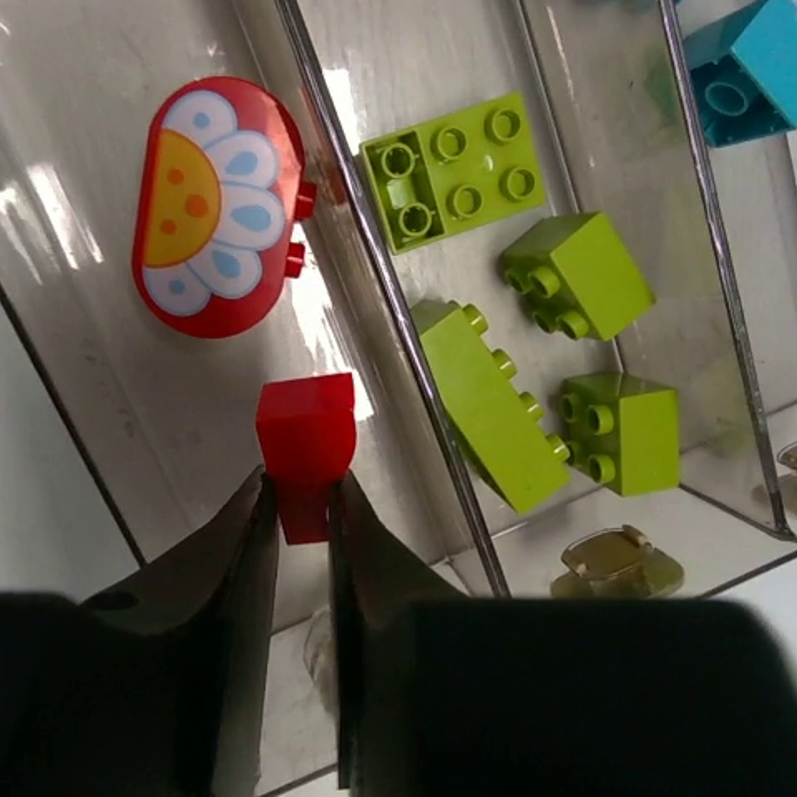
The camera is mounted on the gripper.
- Distance between end-effector fingertips and the red rounded flower brick located at [216, 206]? Round it.
- About 7 centimetres straight-line.
- I'm aiming for the cyan brick located at [759, 68]: left or right from here?
- I'm going with right.
- How far forward of the tool tip is the cyan brick located at [759, 68], along the tool axis? Round it.
- Roughly 10 centimetres.
- What's the depth to the small red brick located at [303, 435]? Round it.
- Maybe 13 centimetres.
